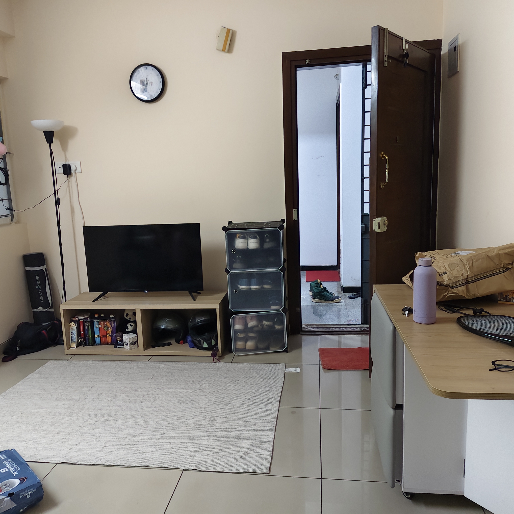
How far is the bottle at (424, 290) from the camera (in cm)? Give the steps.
Edges: (424, 257), (424, 323)
True size across the view ≈ 23.2 cm
Size in pixels = 323 − 257 = 66 px
Focal length ≈ 480 px
Depth = focal length × true size / size in pixels = 480 × 23.2 / 66 = 168.7 cm
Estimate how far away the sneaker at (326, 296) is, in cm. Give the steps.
Edges: (311, 297), (341, 299)
True size across the view ≈ 30.2 cm
Size in pixels = √((341 − 311)² + (299 − 297)²) = 30 px
Depth = focal length × true size / size in pixels = 480 × 30.2 / 30 = 483.2 cm
